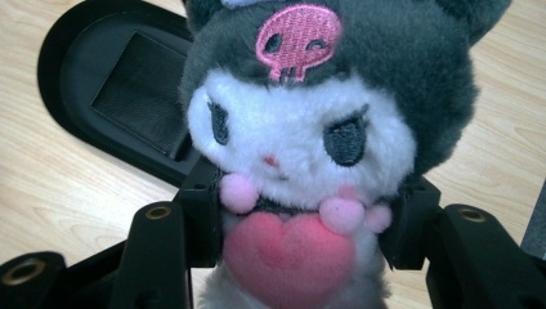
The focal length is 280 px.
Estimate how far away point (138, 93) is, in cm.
28.4
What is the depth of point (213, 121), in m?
0.075
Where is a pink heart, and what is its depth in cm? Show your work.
Location: (289, 259)
Edges: (224, 258), (353, 264)
Size in pixels = sqrt((353 - 224)^2 + (264 - 258)^2) = 129 px
True size ≈ 3.5 cm
Distance from the camera = focal length * true size / size in pixels = 280 * 3.5 / 129 = 7.6 cm
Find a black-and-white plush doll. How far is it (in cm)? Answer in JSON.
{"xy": [329, 89], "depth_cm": 6.5}
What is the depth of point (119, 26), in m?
0.306
